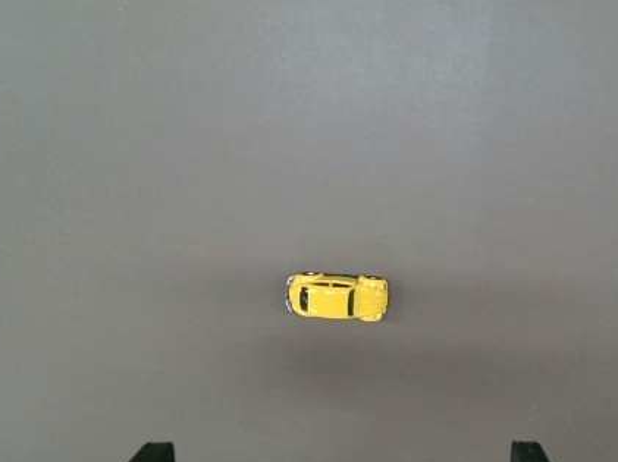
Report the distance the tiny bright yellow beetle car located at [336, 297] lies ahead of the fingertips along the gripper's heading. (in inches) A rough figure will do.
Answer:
Looks like 17 in.
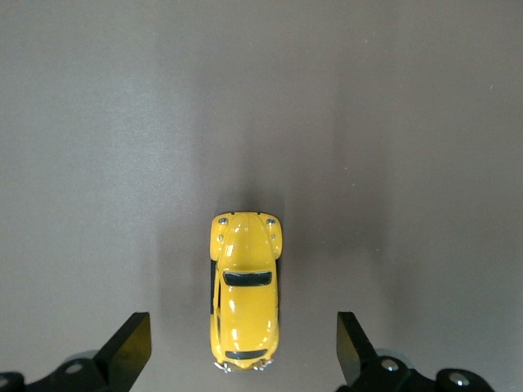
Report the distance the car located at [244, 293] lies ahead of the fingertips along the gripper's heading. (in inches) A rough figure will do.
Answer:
Looks like 1 in.
